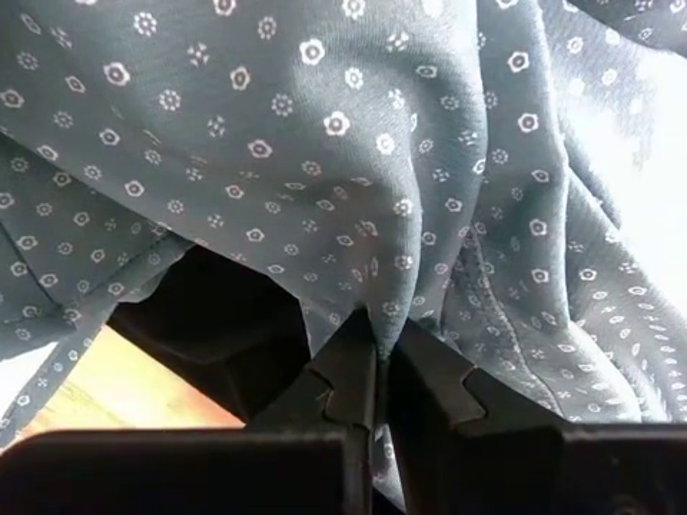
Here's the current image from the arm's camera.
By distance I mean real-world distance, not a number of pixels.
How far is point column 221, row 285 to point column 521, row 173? About 10.0 centimeters.
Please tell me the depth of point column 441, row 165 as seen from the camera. About 9.4 centimeters.
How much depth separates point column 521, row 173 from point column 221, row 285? About 5.4 centimeters.
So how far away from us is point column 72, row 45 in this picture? About 8.2 centimeters.
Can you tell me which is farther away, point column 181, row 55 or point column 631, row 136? Point column 631, row 136.
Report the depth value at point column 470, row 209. About 9.9 centimeters.
